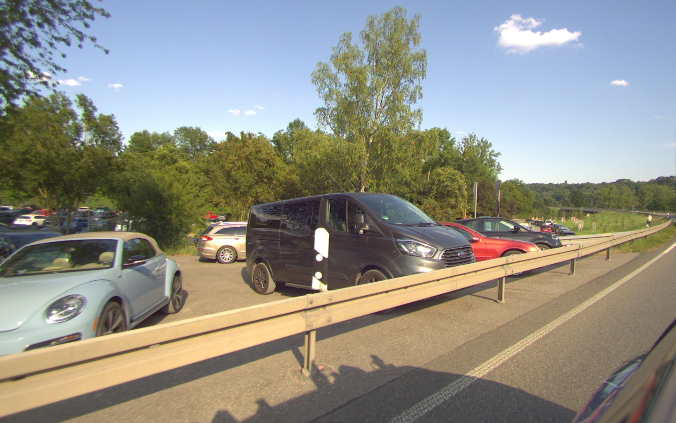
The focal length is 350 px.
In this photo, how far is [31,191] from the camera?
2490cm

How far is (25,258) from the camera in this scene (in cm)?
454

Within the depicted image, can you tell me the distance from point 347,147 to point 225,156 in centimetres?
1174

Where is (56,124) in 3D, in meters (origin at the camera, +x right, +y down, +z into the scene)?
(-18.45, -5.28, 23.30)

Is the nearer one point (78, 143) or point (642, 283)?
point (642, 283)

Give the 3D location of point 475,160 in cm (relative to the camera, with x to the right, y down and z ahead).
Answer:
(2624, -834, 6445)

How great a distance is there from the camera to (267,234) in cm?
770

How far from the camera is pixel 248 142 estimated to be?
28.3 meters

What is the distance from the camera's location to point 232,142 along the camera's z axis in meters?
27.7

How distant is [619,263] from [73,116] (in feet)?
100

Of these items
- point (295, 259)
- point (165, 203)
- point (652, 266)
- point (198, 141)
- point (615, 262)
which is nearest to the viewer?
point (295, 259)

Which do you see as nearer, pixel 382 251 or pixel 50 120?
pixel 382 251

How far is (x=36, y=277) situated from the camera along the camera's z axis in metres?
3.88

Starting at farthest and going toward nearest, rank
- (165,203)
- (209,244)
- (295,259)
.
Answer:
1. (165,203)
2. (209,244)
3. (295,259)

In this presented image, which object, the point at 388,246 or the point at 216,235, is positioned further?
the point at 216,235

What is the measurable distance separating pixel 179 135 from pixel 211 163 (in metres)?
51.3

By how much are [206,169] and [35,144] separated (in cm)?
1190

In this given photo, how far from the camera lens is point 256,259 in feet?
26.2

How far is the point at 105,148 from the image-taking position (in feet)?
82.5

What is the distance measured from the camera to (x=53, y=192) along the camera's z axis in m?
25.2

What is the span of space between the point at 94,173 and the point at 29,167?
362 cm

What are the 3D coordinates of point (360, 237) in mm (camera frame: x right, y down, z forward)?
(437, 475, 5697)

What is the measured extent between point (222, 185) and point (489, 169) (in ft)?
211
